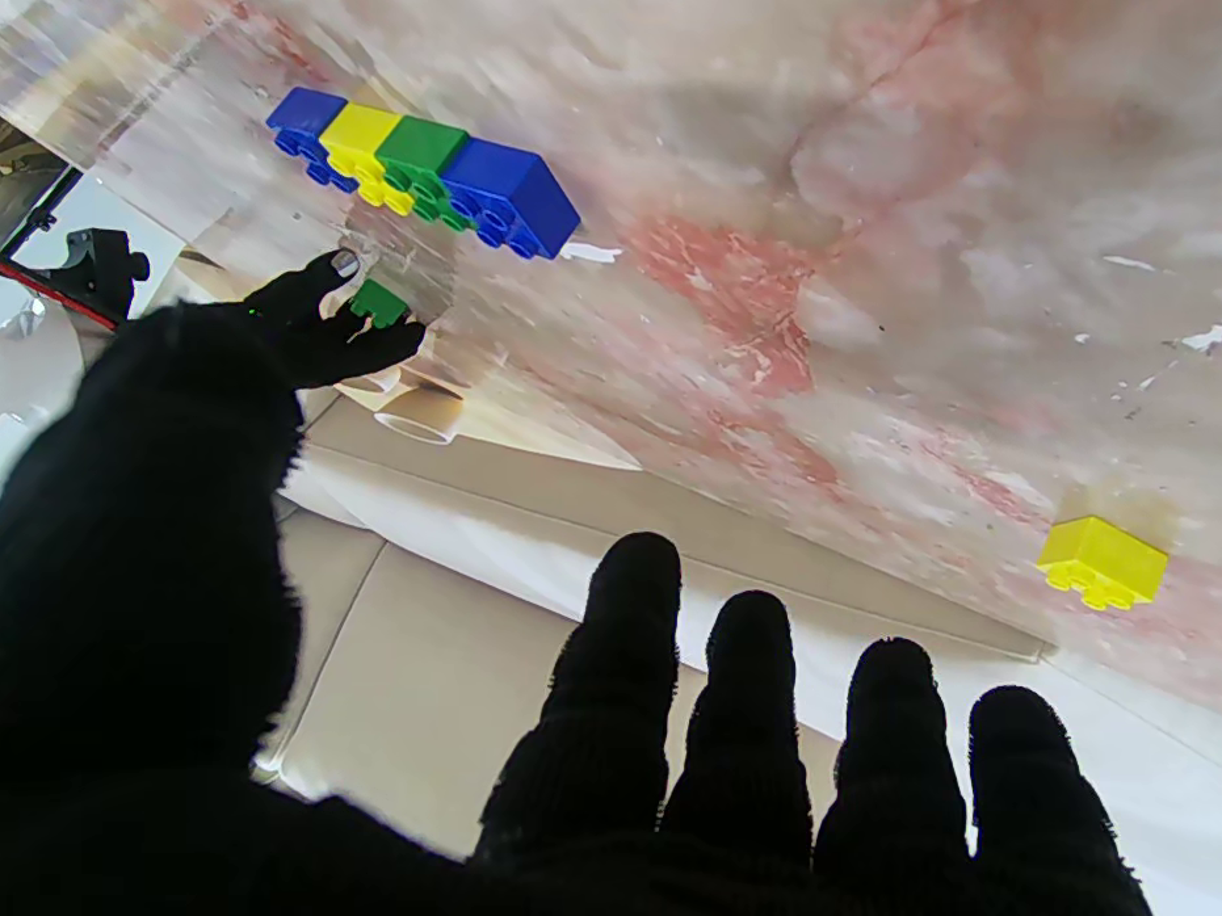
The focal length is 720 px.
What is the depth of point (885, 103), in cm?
14.3
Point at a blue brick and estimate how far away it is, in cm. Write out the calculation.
Location: (507, 192)
Opposite edges: (462, 150), (560, 247)
Apparent size = √((560 − 462)² + (247 − 150)²) = 138 px
Actual size ≈ 4.3 cm
Distance = focal length × actual size / apparent size = 720 × 4.3 / 138 = 22.4 cm
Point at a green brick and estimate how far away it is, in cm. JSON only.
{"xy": [419, 146], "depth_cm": 23.7}
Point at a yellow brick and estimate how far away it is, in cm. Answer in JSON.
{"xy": [1095, 563], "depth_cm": 26.1}
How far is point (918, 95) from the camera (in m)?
0.137
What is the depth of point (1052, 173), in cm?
13.8
